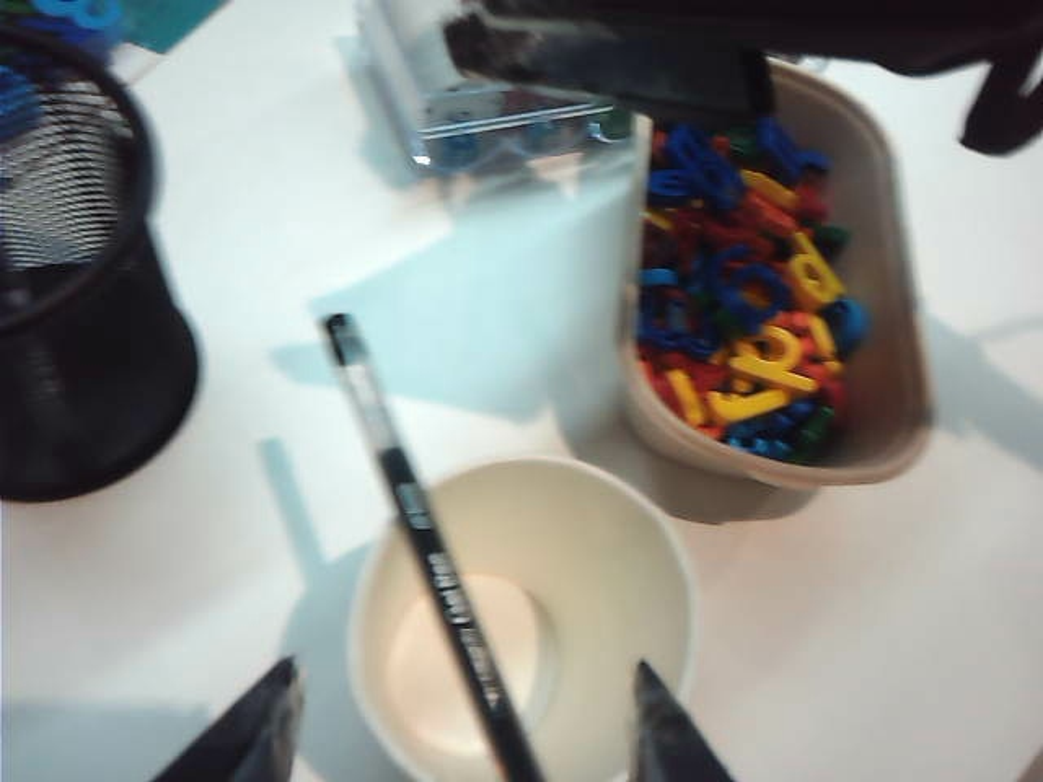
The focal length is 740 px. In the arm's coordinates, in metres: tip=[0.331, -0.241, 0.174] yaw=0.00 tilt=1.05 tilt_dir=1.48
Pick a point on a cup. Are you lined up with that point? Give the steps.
Cup: at (574, 566)
Going straight down, the gripper lands at: (419, 766)
Offset right in the image: about 0.038 m
Offset up in the image: about 0.052 m
Image right, in the arm's axes = (cos(yaw), sin(yaw)) = (cos(0.00), sin(0.00)) = (1.000, 0.000)
Image up, in the arm's axes = (-sin(yaw), cos(yaw)) = (0.000, 1.000)
Move = offset right * image right + offset up * image up = 0.038 * (1.000, 0.000) + 0.052 * (0.000, 1.000) = (0.038, 0.052) m
Target = tip + move = (0.331, -0.241) + (0.038, 0.052) = (0.369, -0.189) m
Length of the move = sqrt(0.038^2 + 0.052^2) = 0.064 m
Lined up (within 0.02 m)? 0.064 >= 0.02, so no
